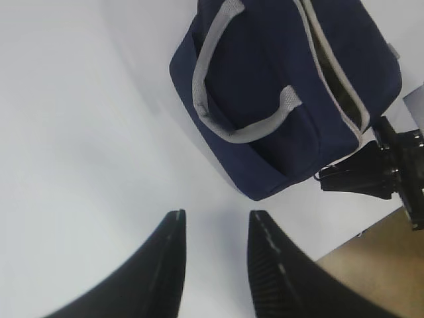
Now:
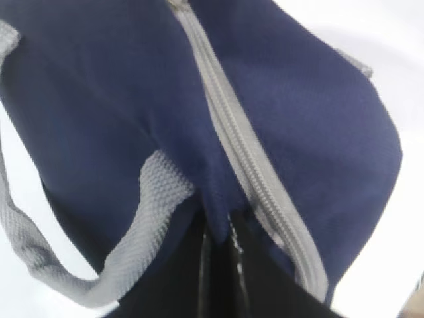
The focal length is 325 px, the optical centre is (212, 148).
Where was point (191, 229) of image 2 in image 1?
on the gripper
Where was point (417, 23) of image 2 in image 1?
out of view
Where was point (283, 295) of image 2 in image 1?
on the gripper
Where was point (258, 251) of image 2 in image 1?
on the gripper
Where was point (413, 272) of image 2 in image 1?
[360, 227]
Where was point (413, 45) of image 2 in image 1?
out of view
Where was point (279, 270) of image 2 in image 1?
on the gripper
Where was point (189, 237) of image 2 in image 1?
on the gripper
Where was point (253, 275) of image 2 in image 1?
on the gripper
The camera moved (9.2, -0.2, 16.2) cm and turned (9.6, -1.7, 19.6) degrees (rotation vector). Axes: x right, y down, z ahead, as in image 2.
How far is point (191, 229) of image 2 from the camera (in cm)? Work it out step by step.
Match in image 1: it moves with the camera, so can't triangulate
Depth by eye ≈ 9.8 cm
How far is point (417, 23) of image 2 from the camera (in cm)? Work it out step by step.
Match in image 1: out of view, so can't triangulate
Depth by eye ≈ 46.0 cm
